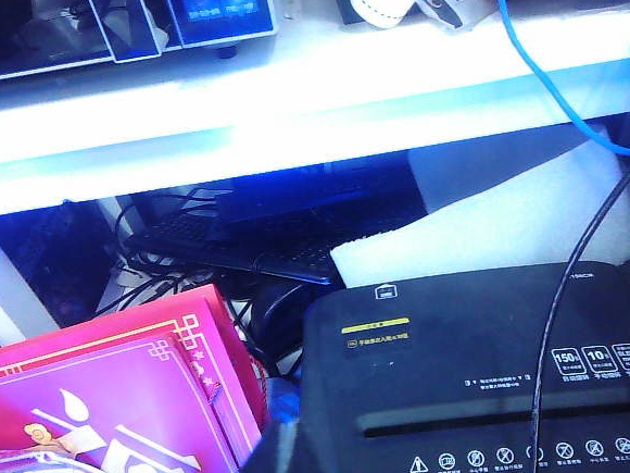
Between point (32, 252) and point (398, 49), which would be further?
point (32, 252)

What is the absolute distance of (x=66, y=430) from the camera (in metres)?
0.531

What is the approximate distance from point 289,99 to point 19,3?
0.792 feet

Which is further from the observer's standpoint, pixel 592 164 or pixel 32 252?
pixel 32 252

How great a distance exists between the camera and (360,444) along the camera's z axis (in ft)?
1.277

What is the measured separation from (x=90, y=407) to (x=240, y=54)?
0.381m

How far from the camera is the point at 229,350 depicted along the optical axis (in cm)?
49.8

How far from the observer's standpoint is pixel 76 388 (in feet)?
1.676

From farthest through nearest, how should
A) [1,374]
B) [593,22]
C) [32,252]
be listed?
[32,252] → [1,374] → [593,22]

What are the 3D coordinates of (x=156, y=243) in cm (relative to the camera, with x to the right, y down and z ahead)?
(-25.7, 1.0, 81.6)

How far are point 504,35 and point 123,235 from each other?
731mm

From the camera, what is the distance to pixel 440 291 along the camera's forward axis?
1.635 feet

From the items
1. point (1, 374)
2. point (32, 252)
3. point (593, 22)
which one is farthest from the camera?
point (32, 252)

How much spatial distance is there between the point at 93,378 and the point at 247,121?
0.302 meters

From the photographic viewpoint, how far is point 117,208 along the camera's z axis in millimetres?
887

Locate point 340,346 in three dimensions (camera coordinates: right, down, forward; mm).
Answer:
(24, 104, 468)

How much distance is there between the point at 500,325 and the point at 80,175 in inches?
16.17

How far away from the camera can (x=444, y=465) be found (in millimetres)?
364

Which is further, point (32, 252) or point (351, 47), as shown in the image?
point (32, 252)

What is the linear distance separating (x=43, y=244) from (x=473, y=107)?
0.606 metres

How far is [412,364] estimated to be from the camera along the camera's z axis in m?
0.437

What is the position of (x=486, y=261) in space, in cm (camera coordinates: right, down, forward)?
(18.5, 2.7, 52.9)

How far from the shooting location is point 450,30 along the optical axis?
0.401 meters
